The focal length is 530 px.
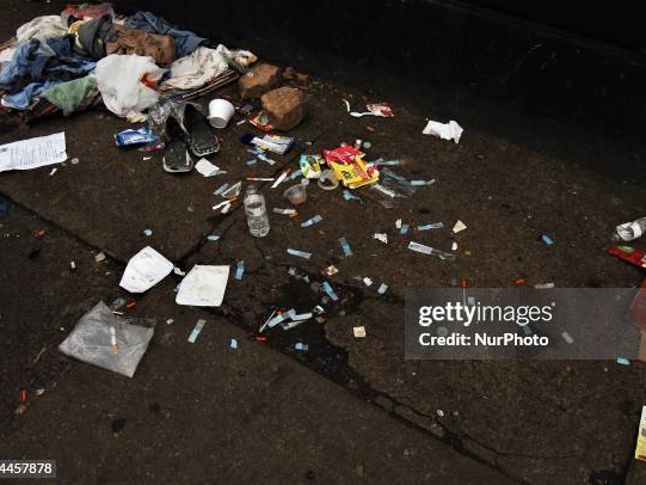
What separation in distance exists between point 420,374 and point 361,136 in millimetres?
2146

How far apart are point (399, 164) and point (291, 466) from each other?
7.65ft

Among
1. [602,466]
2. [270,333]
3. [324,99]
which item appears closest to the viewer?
[602,466]

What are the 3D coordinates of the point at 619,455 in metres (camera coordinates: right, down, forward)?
(1.40, 1.01, 2.45)

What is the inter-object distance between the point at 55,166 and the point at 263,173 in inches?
63.3

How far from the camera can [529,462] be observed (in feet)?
7.99

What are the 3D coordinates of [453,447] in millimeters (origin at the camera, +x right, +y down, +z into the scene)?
(623, 980, 2503)

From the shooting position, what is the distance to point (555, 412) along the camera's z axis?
8.53 feet

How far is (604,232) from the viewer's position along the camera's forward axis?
11.2 feet

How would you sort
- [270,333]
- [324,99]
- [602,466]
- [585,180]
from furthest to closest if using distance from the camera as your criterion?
[324,99]
[585,180]
[270,333]
[602,466]

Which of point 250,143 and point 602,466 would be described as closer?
point 602,466

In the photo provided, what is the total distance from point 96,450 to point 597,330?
2692 millimetres

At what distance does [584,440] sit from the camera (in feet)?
8.21

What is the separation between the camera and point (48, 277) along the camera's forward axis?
332cm

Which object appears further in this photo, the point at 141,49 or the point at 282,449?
the point at 141,49

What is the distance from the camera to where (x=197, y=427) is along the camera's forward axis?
2616mm

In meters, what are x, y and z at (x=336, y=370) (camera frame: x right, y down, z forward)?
(0.07, 0.68, 2.80)

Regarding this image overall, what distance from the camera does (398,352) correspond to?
2.86m

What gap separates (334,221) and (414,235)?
0.54 m

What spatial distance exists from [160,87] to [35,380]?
9.17ft

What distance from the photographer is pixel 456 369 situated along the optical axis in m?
2.80

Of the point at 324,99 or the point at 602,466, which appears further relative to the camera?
the point at 324,99

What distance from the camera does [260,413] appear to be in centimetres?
265
